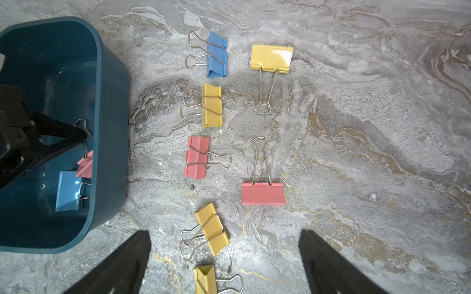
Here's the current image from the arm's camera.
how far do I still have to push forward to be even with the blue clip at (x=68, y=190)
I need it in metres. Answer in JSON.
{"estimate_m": 0.114}
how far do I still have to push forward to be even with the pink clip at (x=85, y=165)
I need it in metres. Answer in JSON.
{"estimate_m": 0.130}
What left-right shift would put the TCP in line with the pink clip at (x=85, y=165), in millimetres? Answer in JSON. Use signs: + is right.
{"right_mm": -198}
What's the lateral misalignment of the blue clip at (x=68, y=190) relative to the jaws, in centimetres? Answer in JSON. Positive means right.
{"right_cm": -22.0}
